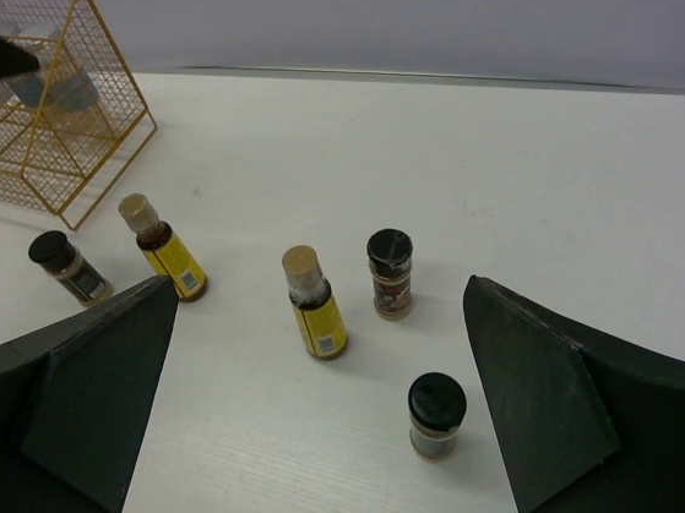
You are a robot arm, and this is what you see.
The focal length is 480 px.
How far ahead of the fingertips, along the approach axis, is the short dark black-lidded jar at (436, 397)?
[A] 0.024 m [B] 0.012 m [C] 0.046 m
[C]
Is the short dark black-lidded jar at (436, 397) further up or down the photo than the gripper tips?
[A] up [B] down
[B]
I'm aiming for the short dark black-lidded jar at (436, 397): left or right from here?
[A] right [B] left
[A]
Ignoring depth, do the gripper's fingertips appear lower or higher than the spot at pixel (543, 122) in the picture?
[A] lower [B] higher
[A]
